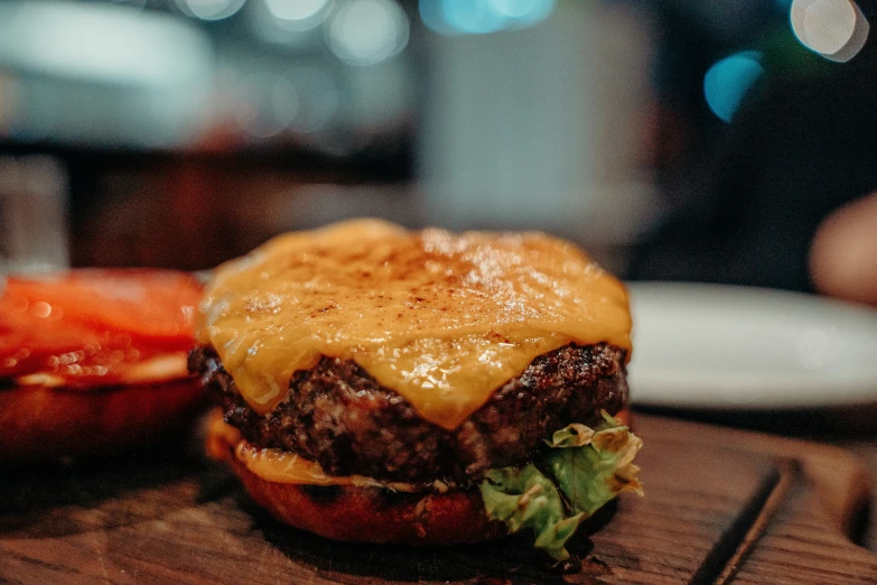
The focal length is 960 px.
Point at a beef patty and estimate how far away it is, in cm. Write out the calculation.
Pixel: (411, 442)
Endpoints: (226, 421), (626, 401)
Span in pixels = √((626 - 226)² + (421 - 401)²) = 400 px
Real span ≈ 9.6 cm
Depth = focal length · real span / span in pixels = 960 · 9.6 / 400 = 23.0 cm
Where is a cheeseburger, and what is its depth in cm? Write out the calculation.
Pixel: (421, 384)
Endpoints: (193, 354), (626, 408)
Span in pixels = √((626 - 193)² + (408 - 354)²) = 436 px
Real span ≈ 10.7 cm
Depth = focal length · real span / span in pixels = 960 · 10.7 / 436 = 23.6 cm
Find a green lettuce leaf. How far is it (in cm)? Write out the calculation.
Pixel: (570, 476)
Endpoints: (493, 519), (641, 439)
Span in pixels = √((641 - 493)² + (519 - 439)²) = 168 px
Real span ≈ 4.0 cm
Depth = focal length · real span / span in pixels = 960 · 4.0 / 168 = 22.9 cm
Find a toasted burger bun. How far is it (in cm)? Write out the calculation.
Pixel: (364, 503)
Endpoints: (210, 453), (505, 530)
Span in pixels = √((505 - 210)² + (530 - 453)²) = 305 px
Real span ≈ 7.5 cm
Depth = focal length · real span / span in pixels = 960 · 7.5 / 305 = 23.6 cm
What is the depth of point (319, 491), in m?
0.235
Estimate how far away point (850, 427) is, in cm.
34.7
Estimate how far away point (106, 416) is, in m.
0.278
